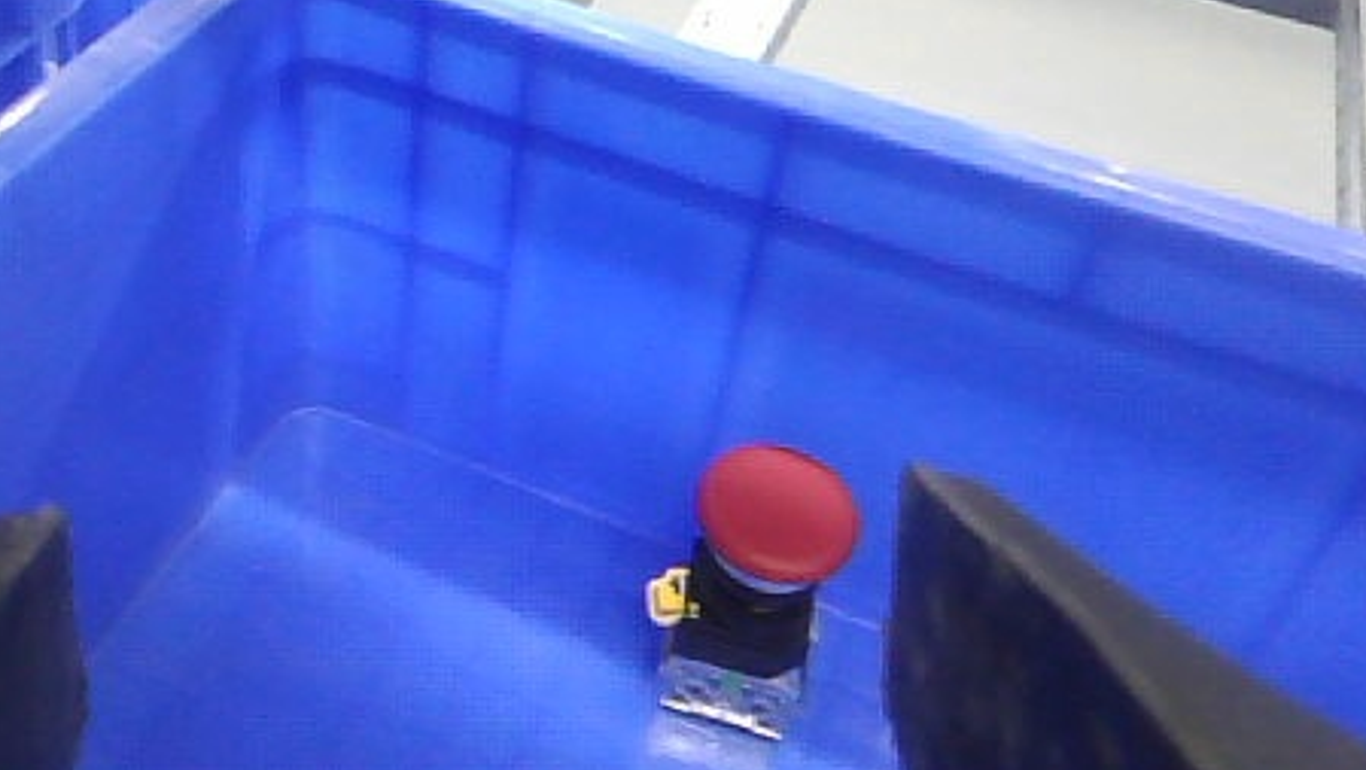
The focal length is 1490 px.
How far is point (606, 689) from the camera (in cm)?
38.8
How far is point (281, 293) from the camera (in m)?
0.418
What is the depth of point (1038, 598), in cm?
9.3
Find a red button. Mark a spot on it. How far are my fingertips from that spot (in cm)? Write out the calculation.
Where the fingertips would meet: pixel (482, 601), depth ≈ 11.7 cm
Red button: pixel (777, 509), depth ≈ 34.5 cm
Forward = object depth - fingertip depth = 34.5 - 11.7 = 22.8 cm
Right of the fingertips ≈ 6.9 cm
Down from the fingertips ≈ 4.1 cm
Straight-line distance = sqrt(forward^2 + right^2 + down^2) = sqrt(22.8^2 + 6.9^2 + 4.1^2) = 24.2 cm
